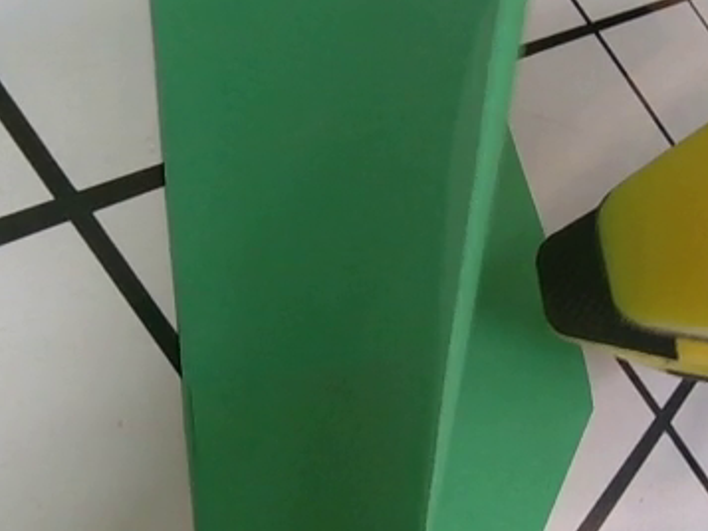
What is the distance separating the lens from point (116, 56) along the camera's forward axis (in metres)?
0.143

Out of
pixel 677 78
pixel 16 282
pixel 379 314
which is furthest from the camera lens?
pixel 677 78

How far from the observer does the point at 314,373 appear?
0.129 m

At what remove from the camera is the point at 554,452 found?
0.515 ft

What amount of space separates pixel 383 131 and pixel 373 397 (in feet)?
0.195

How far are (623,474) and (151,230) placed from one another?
112 millimetres

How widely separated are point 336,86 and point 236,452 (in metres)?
0.082

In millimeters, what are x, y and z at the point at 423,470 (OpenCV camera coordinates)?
(12, 34, 128)

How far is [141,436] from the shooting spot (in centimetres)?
11.2

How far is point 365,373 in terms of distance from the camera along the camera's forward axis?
0.438 ft

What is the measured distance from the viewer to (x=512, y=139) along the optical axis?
0.204 meters

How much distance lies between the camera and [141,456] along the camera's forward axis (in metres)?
0.110

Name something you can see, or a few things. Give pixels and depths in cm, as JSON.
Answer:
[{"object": "folded sheet", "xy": [336, 244], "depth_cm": 14.5}]

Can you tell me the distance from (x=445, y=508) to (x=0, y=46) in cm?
10.5

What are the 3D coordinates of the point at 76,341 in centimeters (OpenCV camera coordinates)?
(-3.9, 1.1, 11.3)

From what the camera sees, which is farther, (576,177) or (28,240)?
(576,177)

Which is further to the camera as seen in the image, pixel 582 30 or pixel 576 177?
pixel 582 30

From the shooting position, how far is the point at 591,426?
0.168 metres
